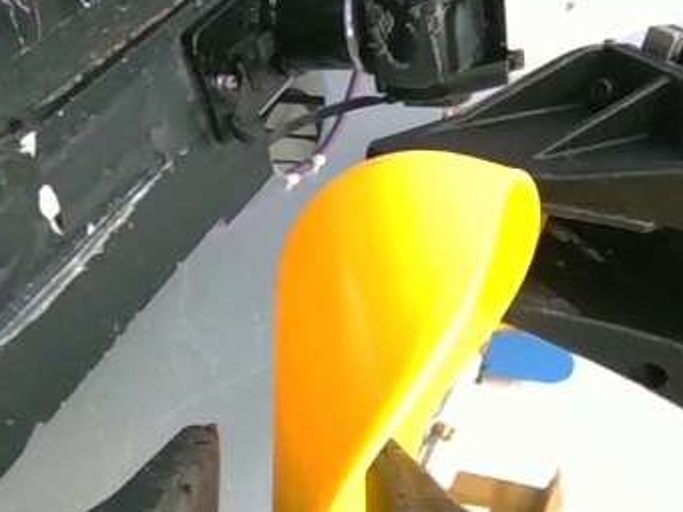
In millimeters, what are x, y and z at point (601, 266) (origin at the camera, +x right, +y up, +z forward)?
(72, -3, 246)

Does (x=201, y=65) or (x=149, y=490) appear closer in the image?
(x=149, y=490)

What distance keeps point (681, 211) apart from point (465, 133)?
0.174ft

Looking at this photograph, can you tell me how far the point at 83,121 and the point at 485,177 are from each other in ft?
1.007

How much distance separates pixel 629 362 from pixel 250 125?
0.363 m

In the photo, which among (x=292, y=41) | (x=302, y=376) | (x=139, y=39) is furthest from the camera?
(x=292, y=41)

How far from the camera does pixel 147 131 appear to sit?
467 mm

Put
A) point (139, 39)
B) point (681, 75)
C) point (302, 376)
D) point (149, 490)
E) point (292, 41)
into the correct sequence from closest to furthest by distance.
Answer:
point (149, 490)
point (302, 376)
point (681, 75)
point (139, 39)
point (292, 41)

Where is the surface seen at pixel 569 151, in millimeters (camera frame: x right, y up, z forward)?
(55, 25, 216)

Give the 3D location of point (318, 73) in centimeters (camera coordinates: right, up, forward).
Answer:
(-1.6, 12.3, 60.3)

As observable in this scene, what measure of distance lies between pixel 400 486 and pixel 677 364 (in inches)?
5.36

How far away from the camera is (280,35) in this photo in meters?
0.544

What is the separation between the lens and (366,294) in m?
0.138

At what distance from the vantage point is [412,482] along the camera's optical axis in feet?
0.356

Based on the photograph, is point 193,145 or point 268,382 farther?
point 268,382

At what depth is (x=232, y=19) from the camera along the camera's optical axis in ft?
1.697

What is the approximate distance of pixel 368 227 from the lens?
14.9 centimetres

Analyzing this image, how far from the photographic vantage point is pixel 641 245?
24.5 centimetres

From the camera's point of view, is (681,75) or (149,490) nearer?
(149,490)

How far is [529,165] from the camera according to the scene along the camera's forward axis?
0.206 metres

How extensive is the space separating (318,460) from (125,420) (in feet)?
1.186

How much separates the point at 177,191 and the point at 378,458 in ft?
1.275

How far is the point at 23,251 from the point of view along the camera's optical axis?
15.46 inches
